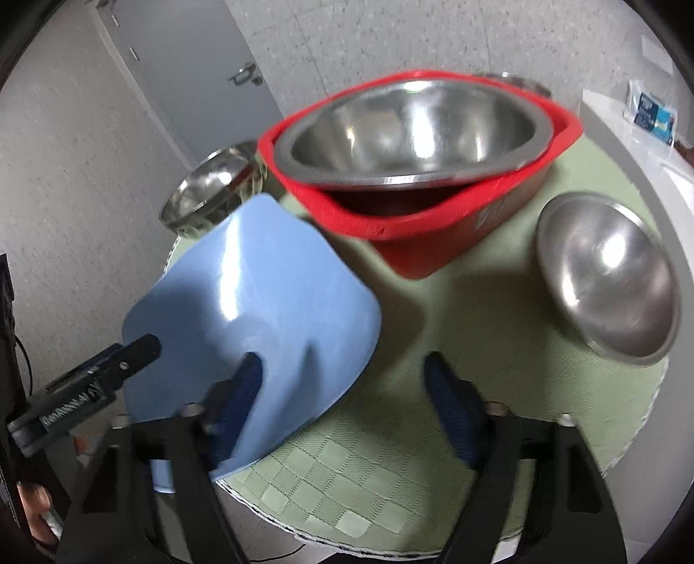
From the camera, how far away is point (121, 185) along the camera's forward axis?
3.474 feet

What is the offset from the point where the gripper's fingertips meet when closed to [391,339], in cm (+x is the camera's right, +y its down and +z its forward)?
(3.3, -0.2, 4.6)

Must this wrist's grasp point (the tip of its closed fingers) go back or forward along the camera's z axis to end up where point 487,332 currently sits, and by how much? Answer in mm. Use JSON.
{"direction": "forward", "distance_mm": 24}

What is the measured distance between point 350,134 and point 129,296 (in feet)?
5.346

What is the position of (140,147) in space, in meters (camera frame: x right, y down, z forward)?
(-1.168, -0.820, 1.093)

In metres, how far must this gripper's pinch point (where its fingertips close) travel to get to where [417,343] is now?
0.063

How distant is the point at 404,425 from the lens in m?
0.144

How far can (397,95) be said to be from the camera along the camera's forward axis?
7.83 inches

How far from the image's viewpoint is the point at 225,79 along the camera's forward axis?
870 mm

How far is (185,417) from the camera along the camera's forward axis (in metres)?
0.068

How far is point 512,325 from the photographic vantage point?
149 mm

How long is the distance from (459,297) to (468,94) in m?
0.175

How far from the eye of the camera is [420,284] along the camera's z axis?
189 mm

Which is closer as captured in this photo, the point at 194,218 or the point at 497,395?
the point at 497,395

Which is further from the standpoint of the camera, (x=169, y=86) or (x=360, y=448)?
(x=169, y=86)

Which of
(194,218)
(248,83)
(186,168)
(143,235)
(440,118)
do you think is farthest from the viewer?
(186,168)

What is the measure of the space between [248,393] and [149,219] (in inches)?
66.47

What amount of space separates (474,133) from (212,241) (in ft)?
0.775

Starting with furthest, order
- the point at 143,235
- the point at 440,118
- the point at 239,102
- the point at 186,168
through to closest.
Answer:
1. the point at 186,168
2. the point at 143,235
3. the point at 239,102
4. the point at 440,118

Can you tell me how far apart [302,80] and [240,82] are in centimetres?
34.3

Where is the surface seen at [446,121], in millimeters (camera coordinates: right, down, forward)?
(96, -149, 195)

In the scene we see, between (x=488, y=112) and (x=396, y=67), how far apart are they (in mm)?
735

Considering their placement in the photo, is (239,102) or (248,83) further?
(239,102)

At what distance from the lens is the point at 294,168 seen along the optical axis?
0.151 metres

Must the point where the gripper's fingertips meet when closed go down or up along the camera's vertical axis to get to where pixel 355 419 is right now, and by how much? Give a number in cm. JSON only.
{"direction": "down", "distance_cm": 4.7}

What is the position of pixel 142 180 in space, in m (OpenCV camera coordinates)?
(-1.164, -0.629, 1.174)

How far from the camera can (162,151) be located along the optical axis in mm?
1236
